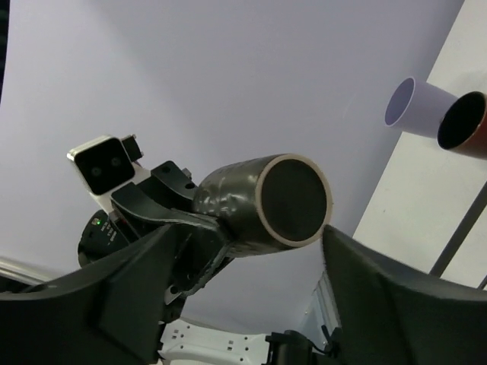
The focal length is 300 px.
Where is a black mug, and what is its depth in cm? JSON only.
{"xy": [272, 199], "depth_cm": 15.5}
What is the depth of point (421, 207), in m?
0.487
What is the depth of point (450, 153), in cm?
45.9
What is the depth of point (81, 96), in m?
0.693
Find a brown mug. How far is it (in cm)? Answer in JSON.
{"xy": [462, 132], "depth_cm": 35.7}
